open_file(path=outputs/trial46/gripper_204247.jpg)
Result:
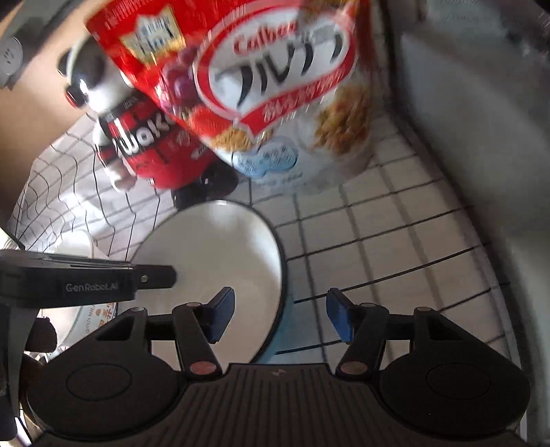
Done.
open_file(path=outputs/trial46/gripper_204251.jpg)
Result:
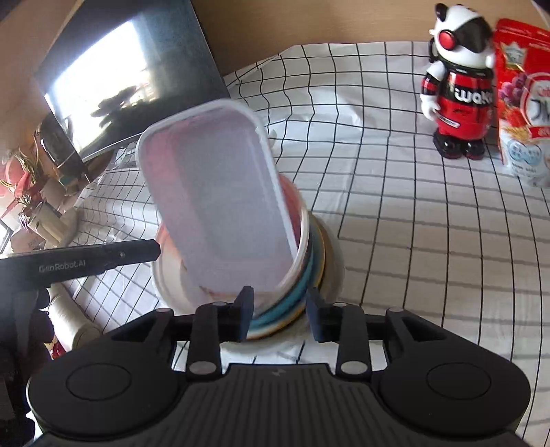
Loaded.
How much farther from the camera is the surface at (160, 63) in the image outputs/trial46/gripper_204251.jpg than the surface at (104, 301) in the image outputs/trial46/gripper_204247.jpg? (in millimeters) 258
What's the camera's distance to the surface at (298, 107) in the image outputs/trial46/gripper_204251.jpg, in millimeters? 439
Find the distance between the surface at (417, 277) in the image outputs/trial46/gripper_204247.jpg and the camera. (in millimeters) 178
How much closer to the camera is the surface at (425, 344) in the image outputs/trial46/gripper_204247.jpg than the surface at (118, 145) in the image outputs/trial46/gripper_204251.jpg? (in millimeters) 547
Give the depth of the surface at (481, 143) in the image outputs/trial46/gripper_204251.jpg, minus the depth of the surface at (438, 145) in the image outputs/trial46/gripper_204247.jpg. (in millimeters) 112
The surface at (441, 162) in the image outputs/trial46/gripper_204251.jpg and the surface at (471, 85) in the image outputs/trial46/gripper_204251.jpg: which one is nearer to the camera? surface at (471, 85) in the image outputs/trial46/gripper_204251.jpg
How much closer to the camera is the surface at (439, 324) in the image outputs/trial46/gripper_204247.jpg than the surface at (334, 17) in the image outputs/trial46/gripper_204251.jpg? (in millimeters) 239
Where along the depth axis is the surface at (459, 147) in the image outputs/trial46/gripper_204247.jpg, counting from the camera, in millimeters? 158
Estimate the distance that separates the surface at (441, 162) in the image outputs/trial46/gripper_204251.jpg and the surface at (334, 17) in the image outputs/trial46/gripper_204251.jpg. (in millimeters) 301
